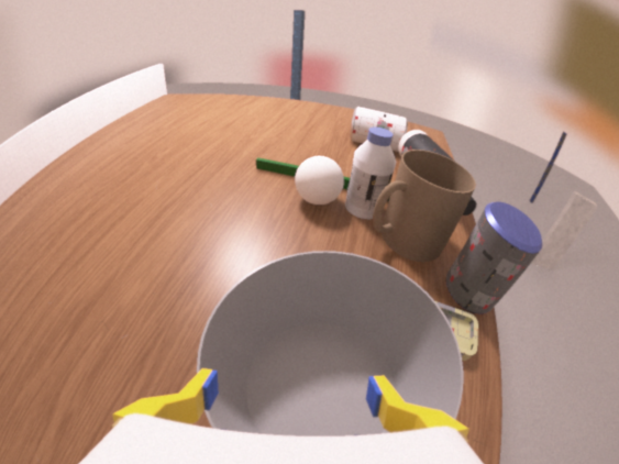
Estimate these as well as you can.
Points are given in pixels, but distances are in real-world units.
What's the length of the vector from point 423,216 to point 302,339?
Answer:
7 in
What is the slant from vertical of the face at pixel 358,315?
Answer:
23°
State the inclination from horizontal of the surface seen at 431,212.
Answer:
90°
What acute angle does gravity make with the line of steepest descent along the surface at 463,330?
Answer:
90°
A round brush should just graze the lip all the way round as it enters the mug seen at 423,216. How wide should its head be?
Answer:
3 in
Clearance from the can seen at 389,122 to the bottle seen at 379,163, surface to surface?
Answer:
7 in
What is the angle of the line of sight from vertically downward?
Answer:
48°
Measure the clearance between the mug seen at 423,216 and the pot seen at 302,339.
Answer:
4 in
